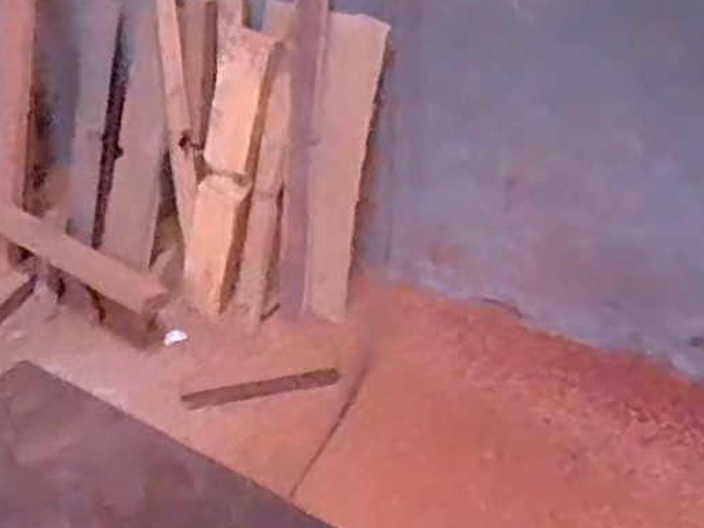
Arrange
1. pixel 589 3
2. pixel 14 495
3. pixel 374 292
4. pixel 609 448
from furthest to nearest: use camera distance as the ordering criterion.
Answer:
pixel 374 292 > pixel 609 448 > pixel 589 3 > pixel 14 495

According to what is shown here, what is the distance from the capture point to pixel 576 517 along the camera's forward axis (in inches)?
62.47

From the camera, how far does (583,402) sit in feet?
5.66

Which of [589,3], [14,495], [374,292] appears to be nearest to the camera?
[14,495]

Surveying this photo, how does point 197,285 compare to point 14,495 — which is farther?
point 197,285

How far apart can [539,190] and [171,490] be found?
1.20m

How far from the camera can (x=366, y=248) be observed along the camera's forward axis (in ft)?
5.96

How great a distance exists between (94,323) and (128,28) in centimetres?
65.6

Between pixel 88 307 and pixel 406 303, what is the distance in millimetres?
725

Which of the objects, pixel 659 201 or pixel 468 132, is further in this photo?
pixel 468 132

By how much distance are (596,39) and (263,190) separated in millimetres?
706

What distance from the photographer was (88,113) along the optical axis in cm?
200.9

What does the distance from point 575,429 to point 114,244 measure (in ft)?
3.55

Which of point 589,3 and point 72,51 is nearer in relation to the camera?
point 589,3

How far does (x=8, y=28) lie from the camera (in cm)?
193.1

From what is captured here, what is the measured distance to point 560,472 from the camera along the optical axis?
5.410ft

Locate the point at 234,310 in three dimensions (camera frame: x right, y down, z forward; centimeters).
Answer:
(-25.2, 9.9, 187.8)

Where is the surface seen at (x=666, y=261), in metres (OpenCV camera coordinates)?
(0.575, -0.004, 1.621)

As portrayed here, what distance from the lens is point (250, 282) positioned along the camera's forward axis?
1.86m

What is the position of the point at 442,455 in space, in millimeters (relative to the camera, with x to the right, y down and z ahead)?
(171, 365, 1687)

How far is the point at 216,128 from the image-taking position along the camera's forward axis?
174.8 cm

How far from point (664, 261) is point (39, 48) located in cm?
142.4

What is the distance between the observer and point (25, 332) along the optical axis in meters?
1.93
